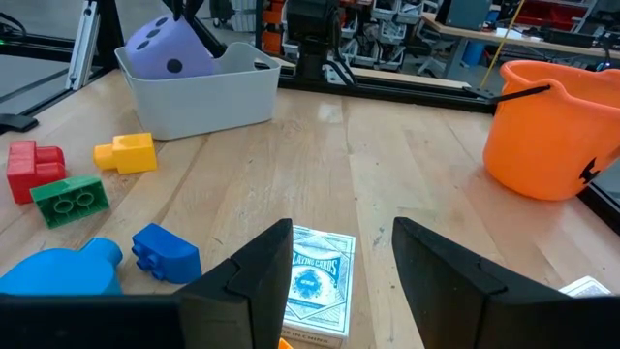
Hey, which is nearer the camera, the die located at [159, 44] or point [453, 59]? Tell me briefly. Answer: The die located at [159, 44], it seems.
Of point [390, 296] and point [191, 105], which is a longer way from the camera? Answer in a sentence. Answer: That would be point [191, 105].
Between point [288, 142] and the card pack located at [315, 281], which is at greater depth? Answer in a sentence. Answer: Point [288, 142] is further away.
